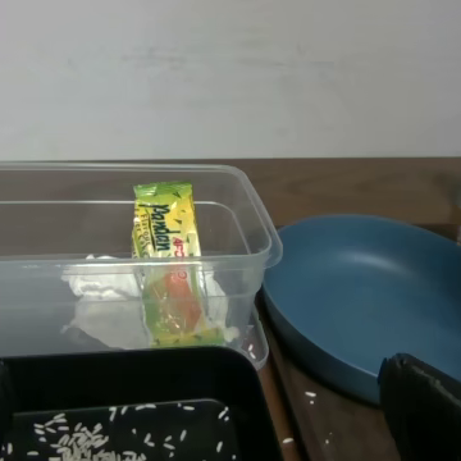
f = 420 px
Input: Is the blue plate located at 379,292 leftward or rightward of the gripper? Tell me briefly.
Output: Relative to my fingers, the blue plate located at 379,292 is on my right.
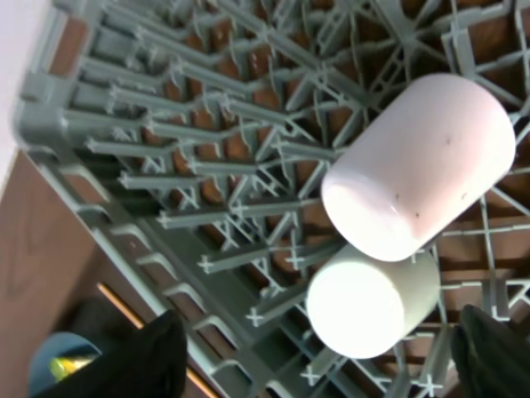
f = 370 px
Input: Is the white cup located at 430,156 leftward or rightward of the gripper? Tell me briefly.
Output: Relative to my fingers, the white cup located at 430,156 is on my right.
